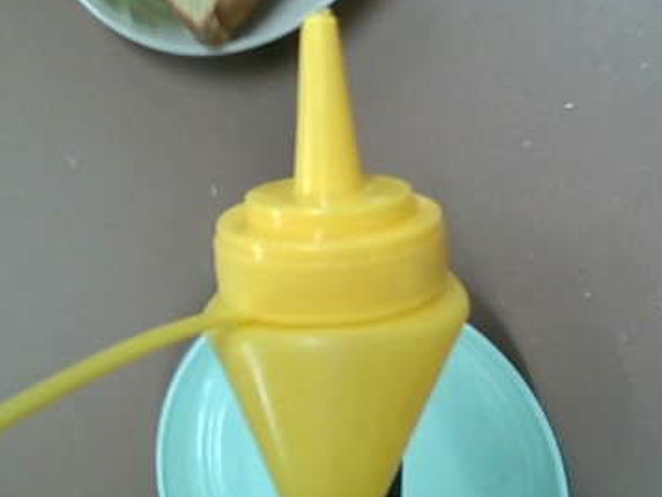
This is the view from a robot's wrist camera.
Depth reading at the yellow squeeze bottle near 336,327? Answer in centimeters. Leave out the unit.
Answer: 10.9
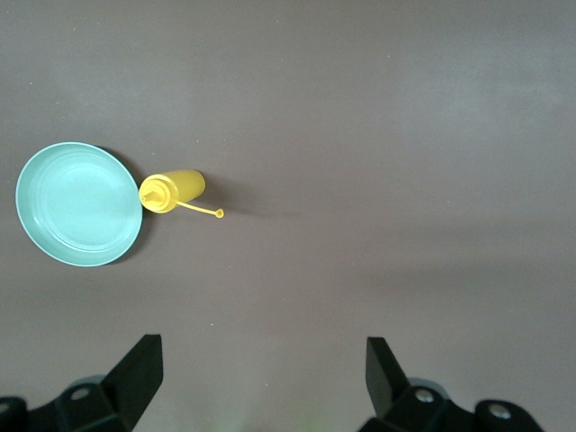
Depth reading at the plate near 79,204? Answer in centimeters. Leave out the unit.
Answer: 56.3
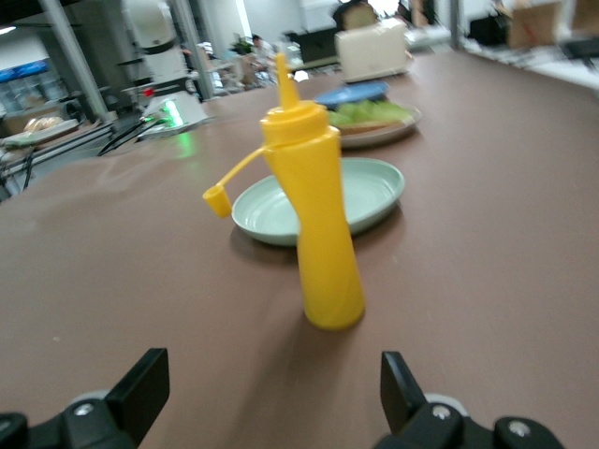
Depth reading at the bottle near 323,235? Answer in centimeters. Leave out the unit.
Answer: 21.8
